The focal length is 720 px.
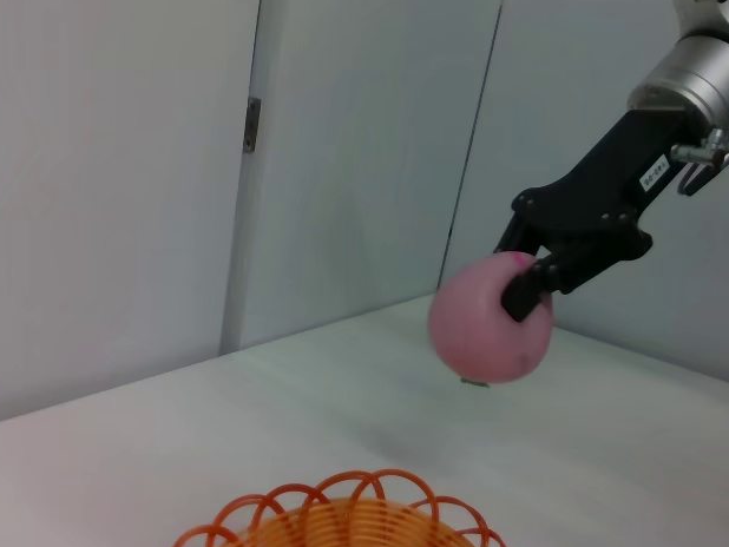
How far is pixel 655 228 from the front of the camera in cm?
81.6

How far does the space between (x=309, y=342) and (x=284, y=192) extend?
0.15 metres

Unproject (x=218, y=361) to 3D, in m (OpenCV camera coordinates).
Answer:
(-0.123, 0.074, 0.603)

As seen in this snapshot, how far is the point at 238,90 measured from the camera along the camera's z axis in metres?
0.56

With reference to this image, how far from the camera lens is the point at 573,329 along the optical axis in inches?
34.58

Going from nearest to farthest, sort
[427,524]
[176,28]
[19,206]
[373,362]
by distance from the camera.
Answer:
[427,524] < [19,206] < [176,28] < [373,362]

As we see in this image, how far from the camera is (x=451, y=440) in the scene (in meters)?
0.54

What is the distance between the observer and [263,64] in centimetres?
57.1

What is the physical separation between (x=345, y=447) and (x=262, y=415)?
0.07 m

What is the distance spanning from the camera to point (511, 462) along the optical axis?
20.53 inches

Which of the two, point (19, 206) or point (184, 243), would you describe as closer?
point (19, 206)

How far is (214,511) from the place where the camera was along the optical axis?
15.83 inches

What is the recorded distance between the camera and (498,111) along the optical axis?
88.8cm

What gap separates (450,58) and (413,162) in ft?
0.40

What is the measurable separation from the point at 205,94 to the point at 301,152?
12.3 cm

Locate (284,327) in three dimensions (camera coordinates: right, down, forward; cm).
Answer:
(-7.6, 5.2, 68.6)

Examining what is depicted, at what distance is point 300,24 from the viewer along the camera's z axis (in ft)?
1.93

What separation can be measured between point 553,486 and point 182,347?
30.3 centimetres

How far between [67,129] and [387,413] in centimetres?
30.7

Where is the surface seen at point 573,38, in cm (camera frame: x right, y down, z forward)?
(23.8, -26.8, 83.2)

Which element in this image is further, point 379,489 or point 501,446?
point 501,446

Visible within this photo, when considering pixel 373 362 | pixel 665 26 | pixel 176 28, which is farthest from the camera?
pixel 665 26

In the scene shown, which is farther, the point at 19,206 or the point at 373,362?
the point at 373,362
